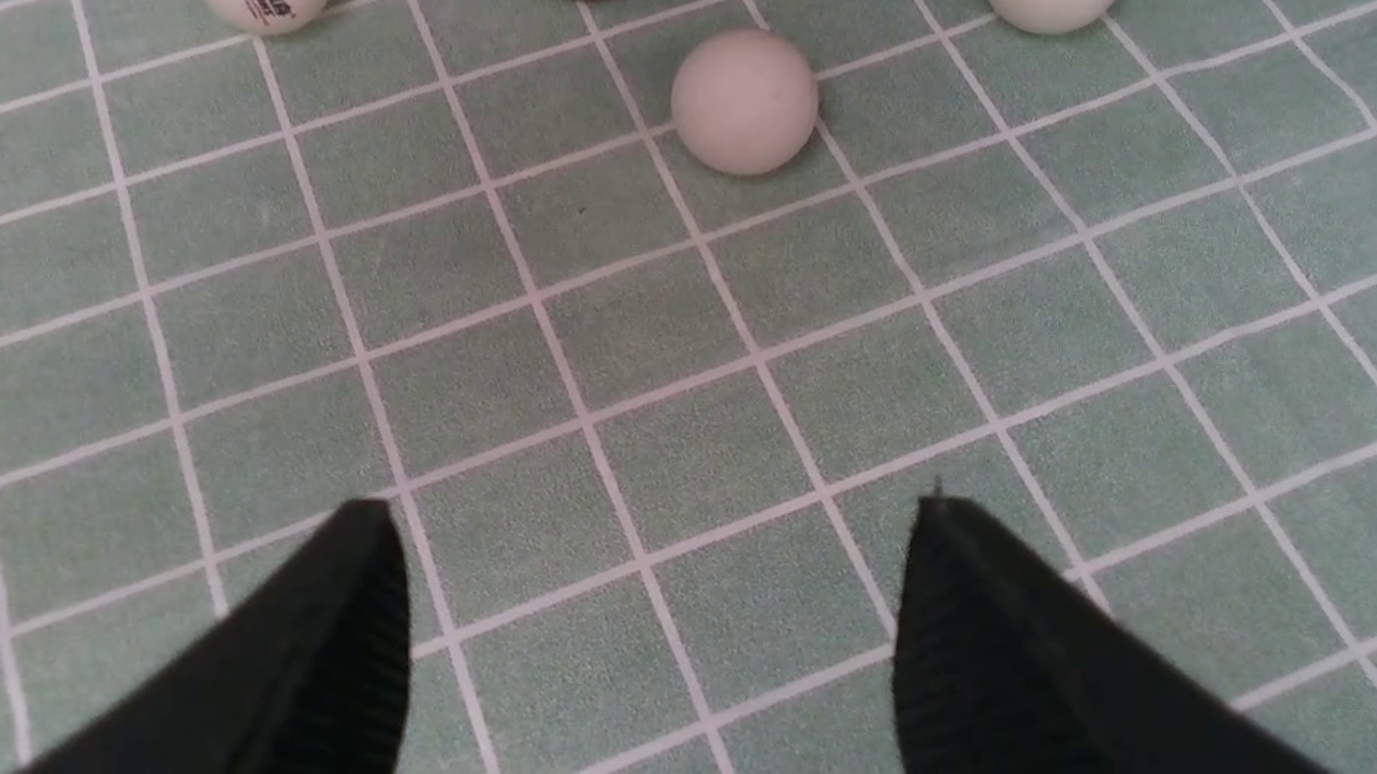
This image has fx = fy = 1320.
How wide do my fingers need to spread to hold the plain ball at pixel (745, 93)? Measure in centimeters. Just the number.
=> 3.9
